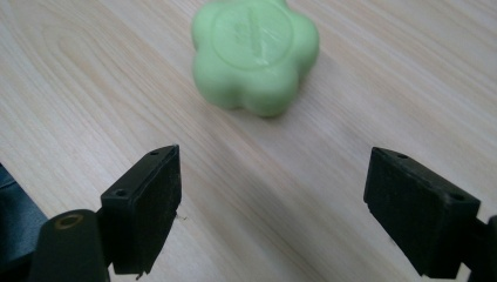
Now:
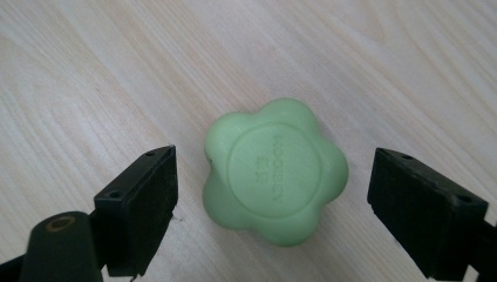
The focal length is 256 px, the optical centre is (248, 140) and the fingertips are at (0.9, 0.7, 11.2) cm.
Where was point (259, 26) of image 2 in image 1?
out of view
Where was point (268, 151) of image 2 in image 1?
[245, 19]
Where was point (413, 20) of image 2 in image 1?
out of view
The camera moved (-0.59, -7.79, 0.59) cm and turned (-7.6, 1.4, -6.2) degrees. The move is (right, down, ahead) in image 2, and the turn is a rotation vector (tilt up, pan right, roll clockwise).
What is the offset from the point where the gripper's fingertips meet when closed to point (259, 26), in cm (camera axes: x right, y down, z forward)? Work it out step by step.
Same point in image 1: out of view, so can't triangulate
Depth ≈ 14.8 cm
Right of the camera = (x − centre x) × depth ÷ focal length = (259 − 248) × 14.8 ÷ 256 = 0.6 cm
Down from the camera = (y − centre y) × depth ÷ focal length = (26 − 140) × 14.8 ÷ 256 = -6.6 cm
Offset = (right, down, depth) − fingertips = (0.6, -6.6, 14.8) − (0.9, 0.7, 11.2) = (-0.3, -7.3, 3.6) cm
Between the fingers? no
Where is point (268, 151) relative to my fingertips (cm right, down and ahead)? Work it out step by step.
Same point in image 1: (245, 19)
Lens distortion: small
With the camera's turn undone = (245, 19) rotated by (7.6, -1.4, 6.2) degrees = (254, -25)
Shift in y = -25 − 151 = -176 px
Pixels from centre = -25 − 140 = -165 px
Depth = (focal length × move down − pixels from centre × move ahead) ÷ shift = (256 × (-7.79) − (-165) × 0.59) ÷ (-176) = (-1994.24 − (-97.35)) ÷ (-176) = -1896.89 ÷ (-176) = 10.8 cm
Right of the camera = (x − centre x) × depth ÷ focal length = (268 − 248) × 10.8 ÷ 256 = 0.8 cm
Down from the camera = (y − centre y) × depth ÷ focal length = (151 − 140) × 10.8 ÷ 256 = 0.5 cm
Offset = (right, down, depth) − fingertips = (0.8, 0.5, 10.8) − (0.9, 0.7, 11.2) = (-0.1, -0.2, -0.4) cm
Between the fingers? yes
